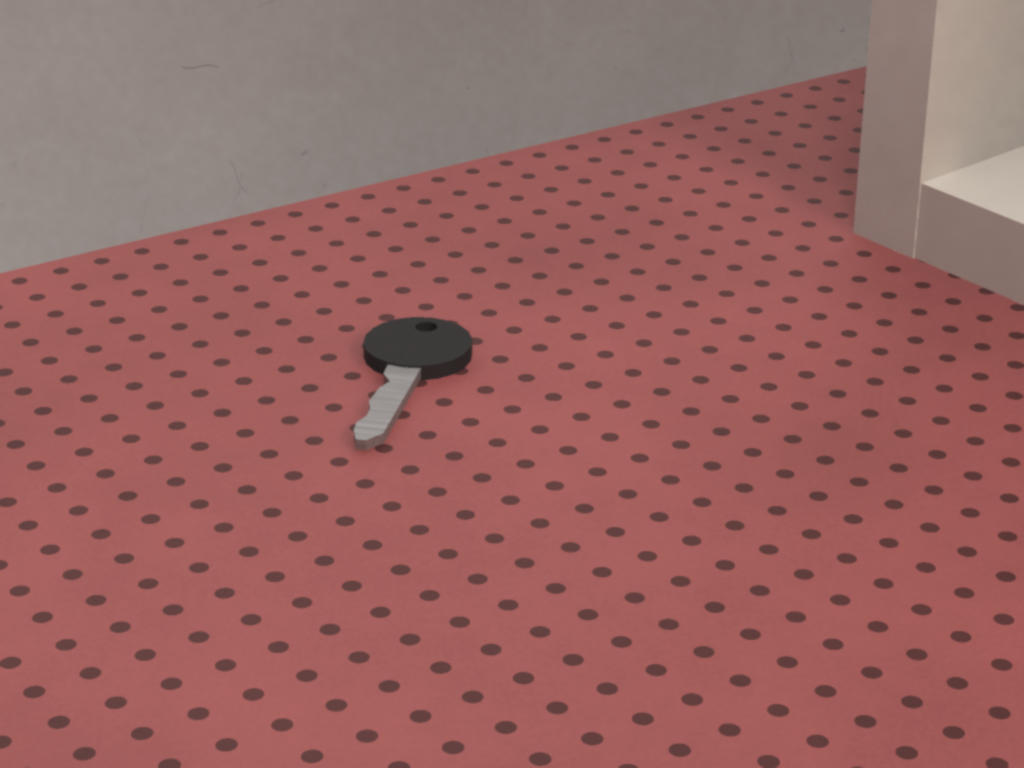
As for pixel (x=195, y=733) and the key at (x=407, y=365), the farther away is the key at (x=407, y=365).
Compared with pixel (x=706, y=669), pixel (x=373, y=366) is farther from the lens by 8.1 centimeters.
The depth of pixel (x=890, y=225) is 46.2 centimeters.
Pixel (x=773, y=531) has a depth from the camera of 36.9 centimeters.
